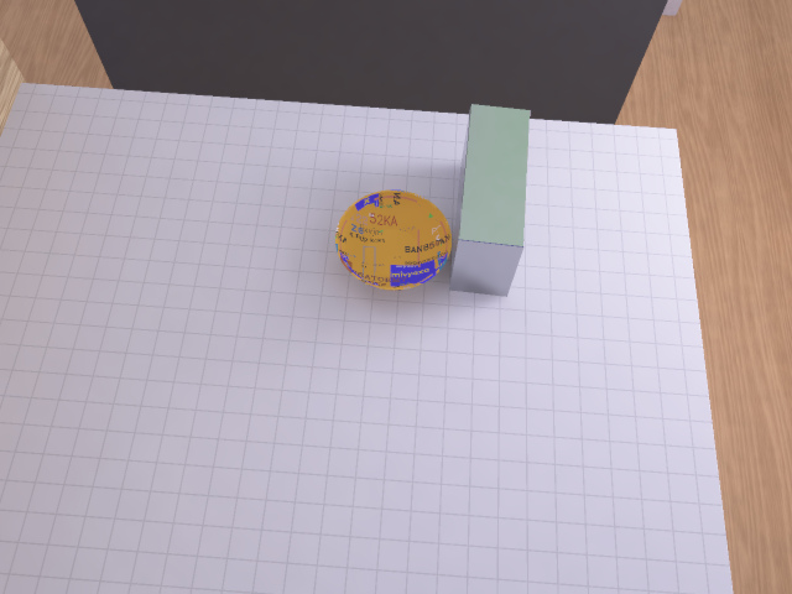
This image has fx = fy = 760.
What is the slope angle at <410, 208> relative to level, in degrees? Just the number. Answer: 44
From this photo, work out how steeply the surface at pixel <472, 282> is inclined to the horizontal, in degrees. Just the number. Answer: 90
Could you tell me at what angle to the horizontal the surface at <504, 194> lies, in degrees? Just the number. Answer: 0
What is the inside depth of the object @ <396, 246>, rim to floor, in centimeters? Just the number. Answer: 4.0
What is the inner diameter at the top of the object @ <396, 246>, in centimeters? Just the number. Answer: 16.2
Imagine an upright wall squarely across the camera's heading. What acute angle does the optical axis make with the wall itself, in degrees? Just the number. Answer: 27
